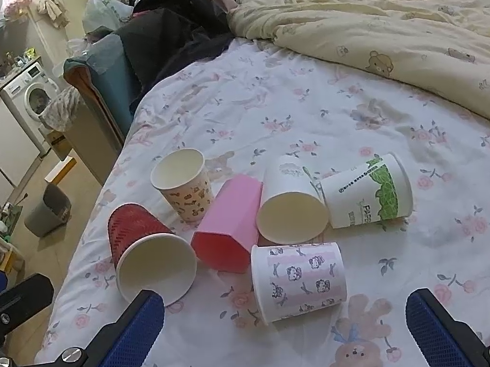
Prompt: Moving the red ribbed cup seen at x=143, y=244 away from the photo's centre by pushing: which side is the pusher on, left or right?
Response: Right

Prompt: Where would you grab the green-print cup seen at x=366, y=194, its right or left side, to pull it in toward the middle of the image?
Response: Left

Prompt: Before grasping, the arm should get the green-print cup seen at x=366, y=194 into the image centre. Should the camera yaw right or left?
Response: Right

Prompt: Looking at a see-through print of this image from behind, is the red ribbed cup seen at x=143, y=244 to the left or right of the kitty-print cup seen at x=299, y=280?
Response: Right

Prompt: Turned a quarter turn counterclockwise, would the bear-print cup seen at x=184, y=187 sit above the kitty-print cup seen at x=299, y=280 in the picture?
Response: No

Prompt: If you extend the line from the bear-print cup seen at x=184, y=187 through the plain white cup seen at x=292, y=201 beyond the plain white cup seen at x=292, y=201, does it keep heading right or left horizontally?
Response: Right

